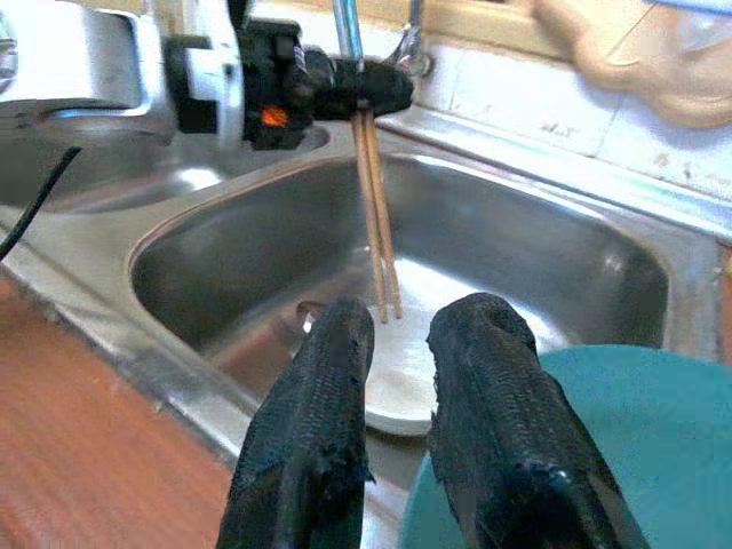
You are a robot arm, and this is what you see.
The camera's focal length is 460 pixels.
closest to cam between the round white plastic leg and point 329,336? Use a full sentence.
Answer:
I don't see any round white plastic leg in this image.
Does the chopsticks sit beyond the 55 cm mark from the camera? Yes or no?
Answer:
no
Find the depth of point 701,406. Report lengths in cm. No need to be exact. Tell me briefly.
Answer:
20 cm or so.
How far into the scene is point 195,356, counting from the camera? Report lengths in cm. No need to be exact. Tell me briefly.
Answer:
Looks like 23 cm.
